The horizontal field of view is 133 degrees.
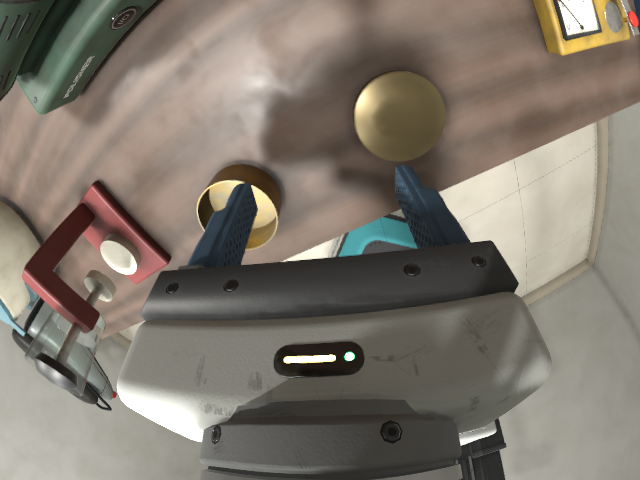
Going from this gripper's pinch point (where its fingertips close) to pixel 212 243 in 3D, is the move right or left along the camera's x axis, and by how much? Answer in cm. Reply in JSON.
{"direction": "left", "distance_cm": 4.9}

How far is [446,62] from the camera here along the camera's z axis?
0.155 m

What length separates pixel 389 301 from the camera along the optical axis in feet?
0.211

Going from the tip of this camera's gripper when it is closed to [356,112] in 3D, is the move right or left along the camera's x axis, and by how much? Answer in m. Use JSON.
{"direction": "right", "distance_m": 0.023}

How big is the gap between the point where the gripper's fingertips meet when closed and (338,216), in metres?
0.083

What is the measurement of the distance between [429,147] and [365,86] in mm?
67

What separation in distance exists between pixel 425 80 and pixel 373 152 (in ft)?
0.217

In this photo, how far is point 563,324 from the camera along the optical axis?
1300mm

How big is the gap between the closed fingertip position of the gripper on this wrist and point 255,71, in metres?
0.098

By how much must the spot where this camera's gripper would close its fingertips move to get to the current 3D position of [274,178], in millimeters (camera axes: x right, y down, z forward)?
(-39, -19, 57)

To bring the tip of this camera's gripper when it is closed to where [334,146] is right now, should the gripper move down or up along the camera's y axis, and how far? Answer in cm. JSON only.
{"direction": "up", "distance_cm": 4.0}

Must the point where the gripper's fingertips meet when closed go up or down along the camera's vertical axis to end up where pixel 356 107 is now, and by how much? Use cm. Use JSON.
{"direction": "up", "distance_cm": 5.9}

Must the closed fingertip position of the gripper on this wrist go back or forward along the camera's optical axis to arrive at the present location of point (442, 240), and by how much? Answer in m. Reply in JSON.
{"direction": "back", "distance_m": 0.063}

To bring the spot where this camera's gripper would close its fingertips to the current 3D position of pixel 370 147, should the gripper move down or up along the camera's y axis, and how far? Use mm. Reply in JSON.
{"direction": "up", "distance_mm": 36}

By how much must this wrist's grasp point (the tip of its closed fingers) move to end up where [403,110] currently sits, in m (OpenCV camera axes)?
(0.056, -0.059, 0.011)

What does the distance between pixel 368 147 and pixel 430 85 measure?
65mm

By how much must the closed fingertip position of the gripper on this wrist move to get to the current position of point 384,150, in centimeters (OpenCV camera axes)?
(4.5, -3.5, 3.1)

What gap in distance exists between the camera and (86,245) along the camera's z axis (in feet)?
0.867

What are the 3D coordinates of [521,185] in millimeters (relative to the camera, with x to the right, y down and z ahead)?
(982, -266, 1078)

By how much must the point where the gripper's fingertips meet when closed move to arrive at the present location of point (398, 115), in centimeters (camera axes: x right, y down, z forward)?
(5.3, -5.6, 1.4)
